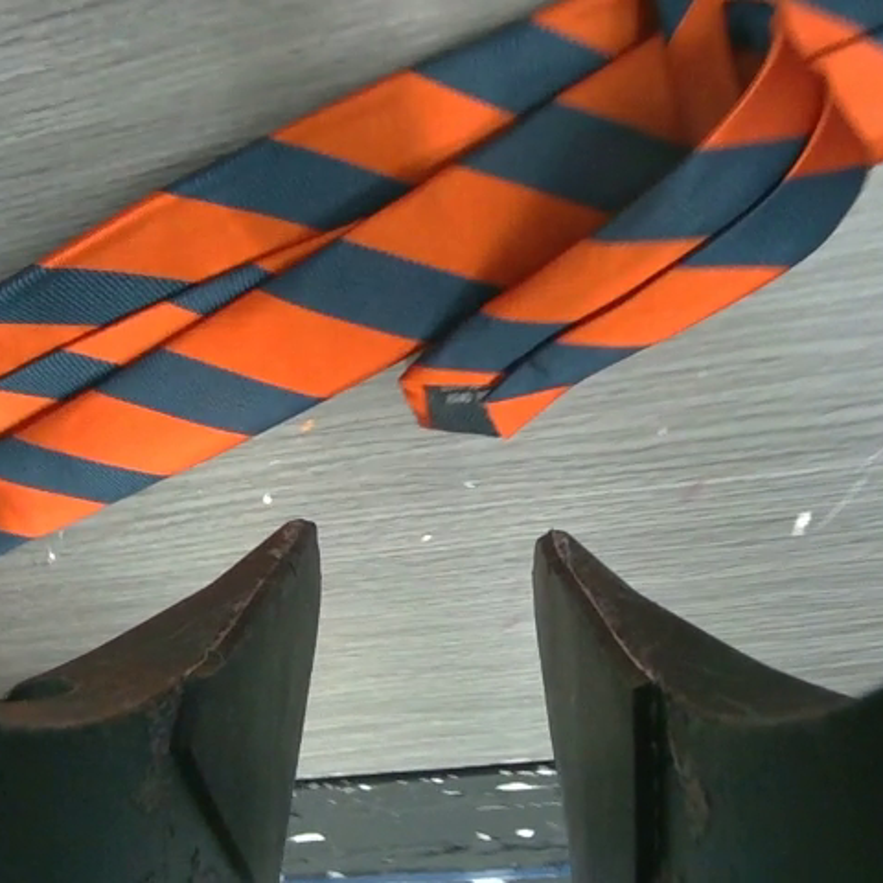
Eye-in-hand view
To be level with the orange-and-navy striped fabric necktie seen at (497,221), the gripper must still advance 3.1 in.
Relative to the gripper, the orange-and-navy striped fabric necktie is on the right.
